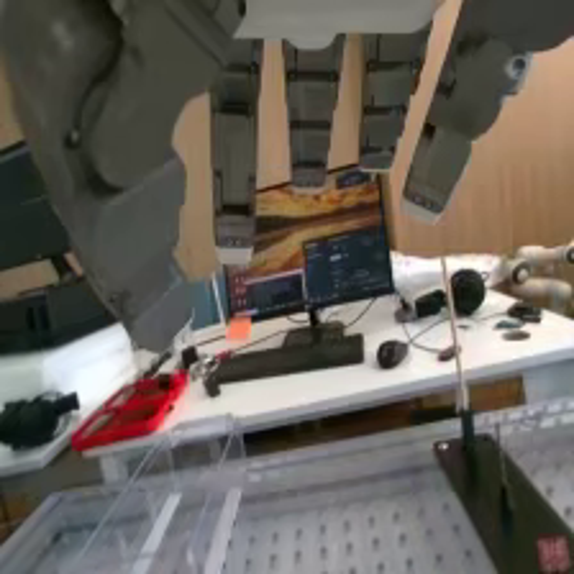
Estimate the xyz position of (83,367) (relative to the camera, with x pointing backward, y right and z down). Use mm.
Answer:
(-1126, -670, 199)

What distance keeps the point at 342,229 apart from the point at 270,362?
0.385 metres

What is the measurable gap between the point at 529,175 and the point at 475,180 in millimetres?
398

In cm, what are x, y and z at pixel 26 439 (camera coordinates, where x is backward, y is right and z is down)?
(-91.0, -69.0, 30.3)

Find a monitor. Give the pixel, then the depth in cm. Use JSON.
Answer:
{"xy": [344, 262], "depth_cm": 110.2}

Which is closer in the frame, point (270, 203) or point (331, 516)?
point (331, 516)

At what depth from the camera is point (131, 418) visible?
0.870 metres

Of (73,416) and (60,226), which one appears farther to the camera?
(60,226)

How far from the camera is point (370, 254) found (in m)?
1.085

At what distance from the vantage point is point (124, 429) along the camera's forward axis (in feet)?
2.583

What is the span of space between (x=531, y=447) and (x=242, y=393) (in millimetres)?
640

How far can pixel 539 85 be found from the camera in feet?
8.240

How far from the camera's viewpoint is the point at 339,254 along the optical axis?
1105 millimetres

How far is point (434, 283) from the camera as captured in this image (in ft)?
3.742

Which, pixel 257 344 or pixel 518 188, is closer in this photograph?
pixel 257 344

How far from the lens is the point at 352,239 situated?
3.596 feet

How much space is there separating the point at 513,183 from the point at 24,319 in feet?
9.626

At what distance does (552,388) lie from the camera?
2.526ft
